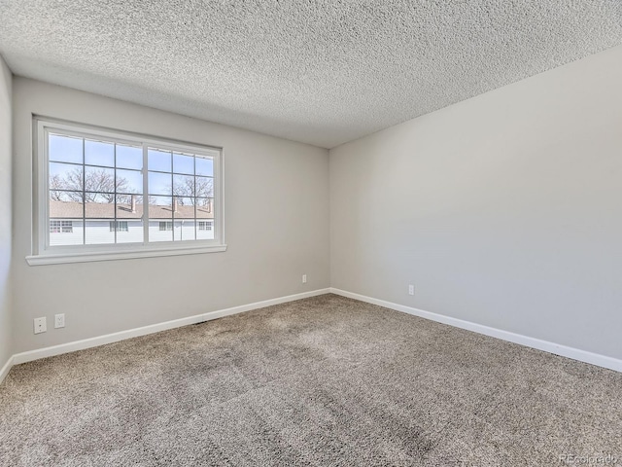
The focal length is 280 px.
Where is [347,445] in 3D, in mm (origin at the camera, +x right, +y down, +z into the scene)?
(187, 1085, 1440)

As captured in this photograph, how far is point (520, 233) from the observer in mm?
2605

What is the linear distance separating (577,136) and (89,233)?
14.4 ft

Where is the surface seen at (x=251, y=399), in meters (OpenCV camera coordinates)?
(-0.39, 1.09, 1.84)

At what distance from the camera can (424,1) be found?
165cm

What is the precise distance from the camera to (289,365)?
7.50ft

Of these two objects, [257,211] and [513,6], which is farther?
[257,211]

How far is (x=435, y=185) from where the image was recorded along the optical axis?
128 inches

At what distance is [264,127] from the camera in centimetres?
366

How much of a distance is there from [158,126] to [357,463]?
134 inches

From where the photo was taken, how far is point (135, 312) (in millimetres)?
2900

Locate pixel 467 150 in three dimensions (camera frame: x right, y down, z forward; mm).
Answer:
(1660, -879, 2967)

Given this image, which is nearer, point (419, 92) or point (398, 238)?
point (419, 92)

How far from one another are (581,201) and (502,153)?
2.48ft

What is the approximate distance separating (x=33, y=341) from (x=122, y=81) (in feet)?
7.83

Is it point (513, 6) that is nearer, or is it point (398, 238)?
point (513, 6)

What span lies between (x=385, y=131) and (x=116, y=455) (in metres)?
3.97

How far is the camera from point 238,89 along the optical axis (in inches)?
105

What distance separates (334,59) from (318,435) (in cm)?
256

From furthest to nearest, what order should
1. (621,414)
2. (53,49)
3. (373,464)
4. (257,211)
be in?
(257,211)
(53,49)
(621,414)
(373,464)

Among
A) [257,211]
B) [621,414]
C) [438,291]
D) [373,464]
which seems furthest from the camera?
[257,211]

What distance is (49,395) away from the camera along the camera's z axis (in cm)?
189

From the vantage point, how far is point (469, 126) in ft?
9.64
